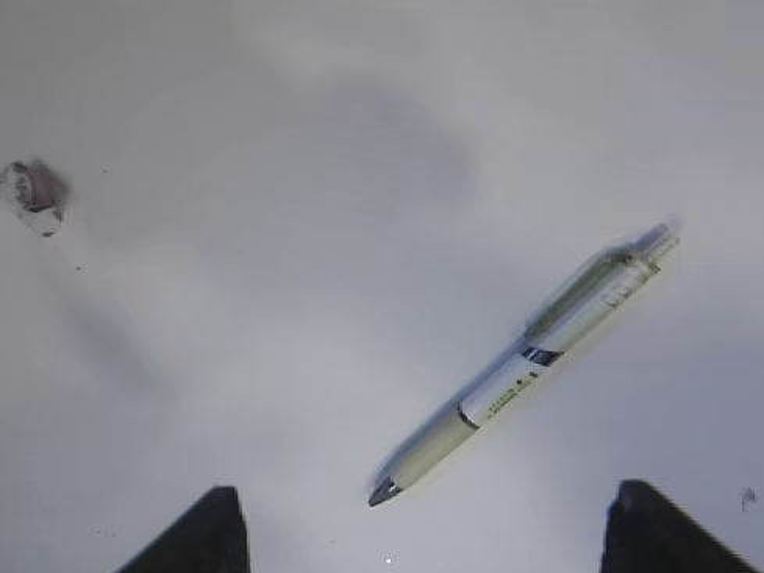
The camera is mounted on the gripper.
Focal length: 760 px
the pen seen at (525, 363) sideways correction:
Right by 39 mm
the pen seen at (525, 363) distance from viewpoint:
266 mm
